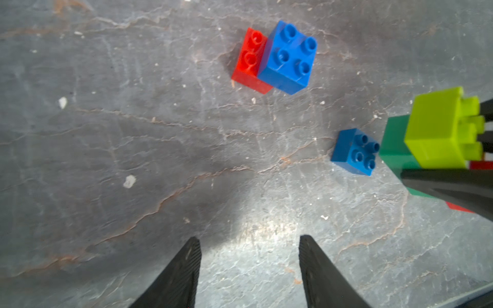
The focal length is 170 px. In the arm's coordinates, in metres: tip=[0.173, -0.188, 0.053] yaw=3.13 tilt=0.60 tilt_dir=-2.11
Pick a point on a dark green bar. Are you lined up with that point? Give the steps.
Dark green bar: at (394, 149)
Where the gripper would land if lowered straight down: (230, 219)
Gap right in the picture ≈ 0.107 m
Gap up in the picture ≈ 0.051 m
Picture right, in the arm's axes = (cos(yaw), sin(yaw)) = (cos(3.13), sin(3.13)) = (-1.000, 0.012)
Picture up, in the arm's axes = (-sin(yaw), cos(yaw)) = (-0.012, -1.000)
Move = gap right × picture right + gap up × picture up = 0.107 × (-1.000, 0.012) + 0.051 × (-0.012, -1.000) = (-0.108, -0.050) m
Goal = tip + move = (0.173, -0.188) + (-0.108, -0.050) = (0.065, -0.238) m
Length of the move = √((-0.108)² + (-0.050)²) = 0.119 m
Lined up (within 0.02 m)? 0.119 ≥ 0.02, so no
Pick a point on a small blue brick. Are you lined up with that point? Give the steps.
Small blue brick: at (354, 152)
Where the gripper would land if lowered straight down: (230, 219)
Gap right in the picture ≈ 0.109 m
Gap up in the picture ≈ 0.051 m
Picture right, in the arm's axes = (cos(yaw), sin(yaw)) = (cos(3.13), sin(3.13)) = (-1.000, 0.012)
Picture up, in the arm's axes = (-sin(yaw), cos(yaw)) = (-0.012, -1.000)
Move = gap right × picture right + gap up × picture up = 0.109 × (-1.000, 0.012) + 0.051 × (-0.012, -1.000) = (-0.110, -0.050) m
Goal = tip + move = (0.173, -0.188) + (-0.110, -0.050) = (0.063, -0.238) m
Length of the move = √((-0.110)² + (-0.050)²) = 0.121 m
Lined up (within 0.02 m)? 0.121 ≥ 0.02, so no
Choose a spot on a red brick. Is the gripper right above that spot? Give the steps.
Red brick: at (249, 58)
Where the gripper would land if lowered straight down: (230, 219)
Gap right in the picture ≈ 0.009 m
Gap up in the picture ≈ 0.113 m
Picture right, in the arm's axes = (cos(yaw), sin(yaw)) = (cos(3.13), sin(3.13)) = (-1.000, 0.012)
Picture up, in the arm's axes = (-sin(yaw), cos(yaw)) = (-0.012, -1.000)
Move = gap right × picture right + gap up × picture up = 0.009 × (-1.000, 0.012) + 0.113 × (-0.012, -1.000) = (-0.010, -0.113) m
Goal = tip + move = (0.173, -0.188) + (-0.010, -0.113) = (0.163, -0.301) m
Length of the move = √((-0.010)² + (-0.113)²) = 0.113 m
Lined up (within 0.02 m)? 0.113 ≥ 0.02, so no
